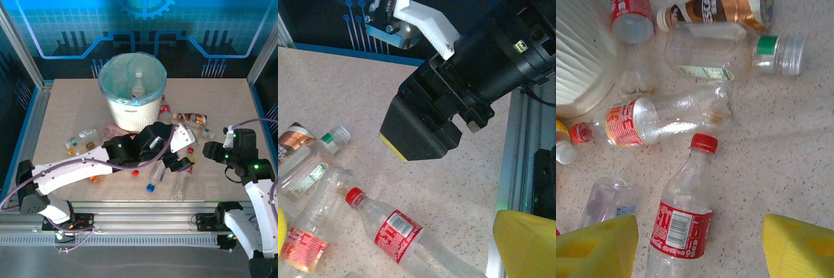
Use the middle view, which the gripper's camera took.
Query: The metal rail at (524, 145): how far in front of the fingers, along the direction the hand points?
Result: 12.4 inches
Query: How far must I translate sideways so my jaws align with the metal rail at (524, 145)?
Result: 10.3 inches right
